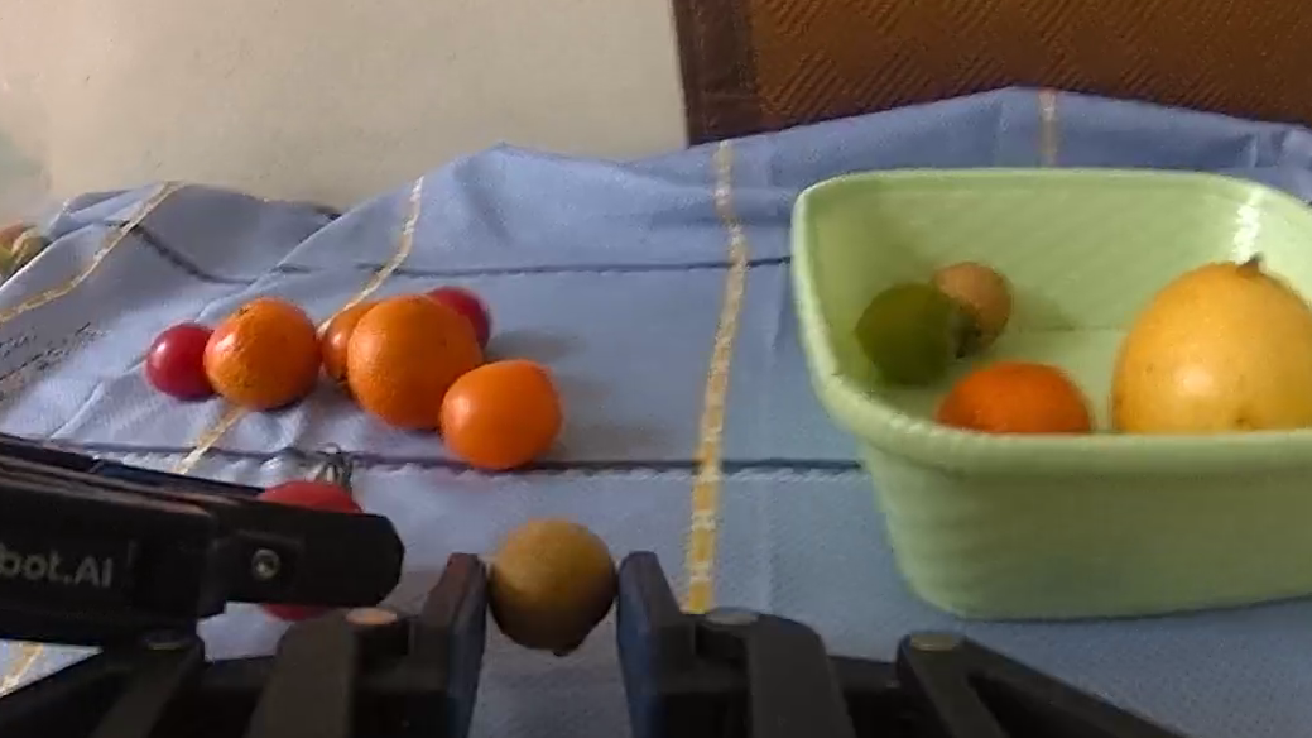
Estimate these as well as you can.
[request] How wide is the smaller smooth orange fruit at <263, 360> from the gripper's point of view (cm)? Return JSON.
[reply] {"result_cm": 3.8}
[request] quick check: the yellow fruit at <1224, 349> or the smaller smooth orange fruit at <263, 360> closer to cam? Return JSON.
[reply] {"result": "yellow fruit"}
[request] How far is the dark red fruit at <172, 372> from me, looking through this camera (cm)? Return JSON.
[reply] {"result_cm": 30.9}
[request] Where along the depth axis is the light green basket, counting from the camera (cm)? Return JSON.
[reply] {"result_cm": 14.2}
